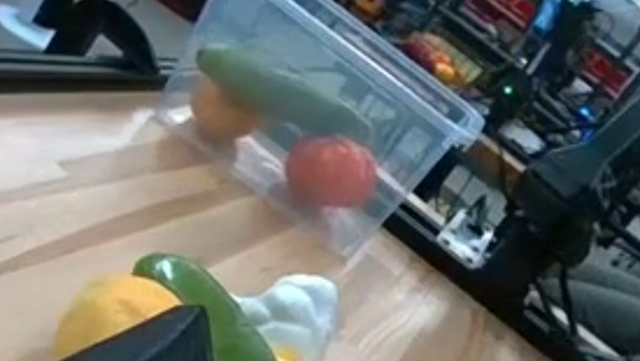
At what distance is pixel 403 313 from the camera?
2.053ft

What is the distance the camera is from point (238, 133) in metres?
0.64

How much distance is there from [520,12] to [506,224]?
118.05 inches

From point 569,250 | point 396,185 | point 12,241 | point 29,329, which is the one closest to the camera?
point 29,329

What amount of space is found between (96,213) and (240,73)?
19.1 cm

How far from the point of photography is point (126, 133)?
1.983ft

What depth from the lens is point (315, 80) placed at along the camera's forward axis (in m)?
0.60

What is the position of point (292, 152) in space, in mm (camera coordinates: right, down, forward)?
(-21, -22, 627)

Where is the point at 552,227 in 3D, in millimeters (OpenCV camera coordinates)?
(226, 45, 709)

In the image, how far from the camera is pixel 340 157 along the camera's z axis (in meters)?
0.61

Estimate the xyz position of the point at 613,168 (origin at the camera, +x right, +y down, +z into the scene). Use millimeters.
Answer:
(286, -12, 707)

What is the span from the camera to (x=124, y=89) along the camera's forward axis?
66.3 centimetres

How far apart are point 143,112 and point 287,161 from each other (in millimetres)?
131

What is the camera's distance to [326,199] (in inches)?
24.69

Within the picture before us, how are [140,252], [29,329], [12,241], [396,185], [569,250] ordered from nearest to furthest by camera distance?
[29,329], [12,241], [140,252], [396,185], [569,250]

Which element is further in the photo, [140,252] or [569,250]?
[569,250]

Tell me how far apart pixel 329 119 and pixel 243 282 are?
162mm

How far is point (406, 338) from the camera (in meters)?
0.59

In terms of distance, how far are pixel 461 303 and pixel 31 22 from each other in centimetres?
286.7

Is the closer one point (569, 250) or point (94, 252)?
point (94, 252)

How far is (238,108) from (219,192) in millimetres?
71

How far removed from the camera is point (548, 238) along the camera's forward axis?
0.72 meters
